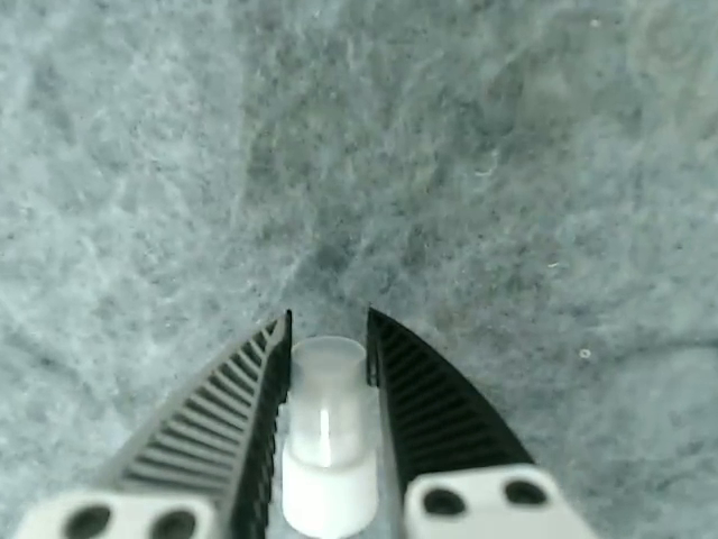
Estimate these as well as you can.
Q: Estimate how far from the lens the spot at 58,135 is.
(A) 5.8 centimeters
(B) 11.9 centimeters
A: (B) 11.9 centimeters
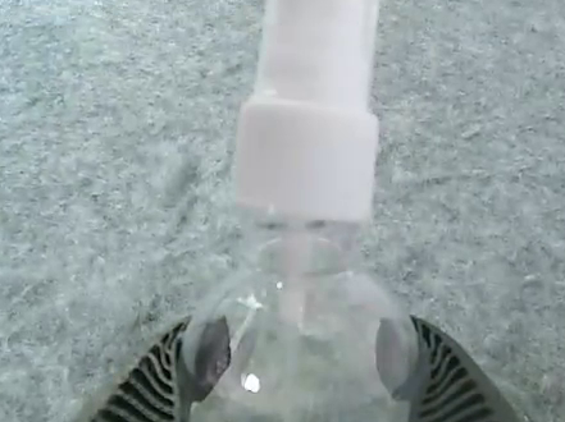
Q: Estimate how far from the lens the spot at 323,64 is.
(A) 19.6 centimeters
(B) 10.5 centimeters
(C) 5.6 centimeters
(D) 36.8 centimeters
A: (B) 10.5 centimeters
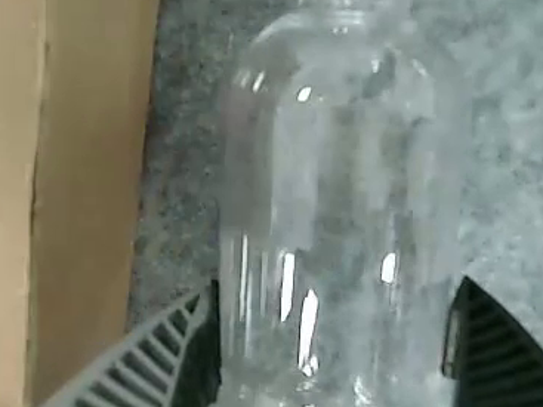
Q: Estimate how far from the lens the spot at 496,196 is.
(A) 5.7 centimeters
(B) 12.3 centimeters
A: (B) 12.3 centimeters
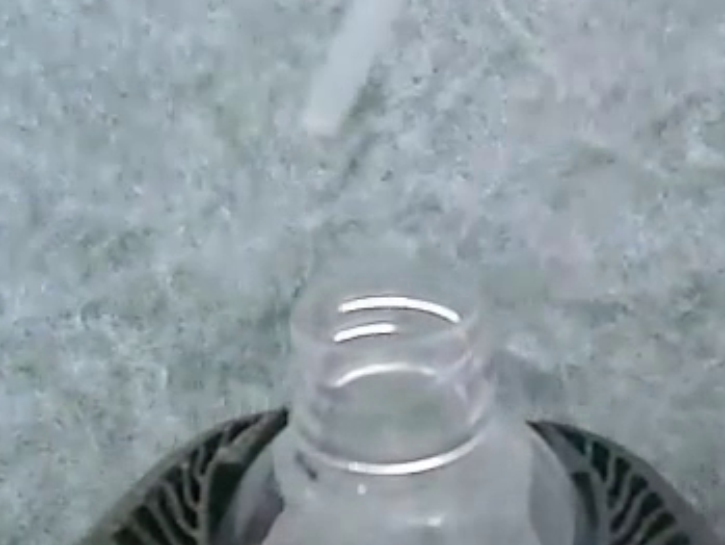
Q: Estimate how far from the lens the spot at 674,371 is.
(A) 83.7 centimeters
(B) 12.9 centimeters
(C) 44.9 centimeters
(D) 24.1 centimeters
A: (D) 24.1 centimeters
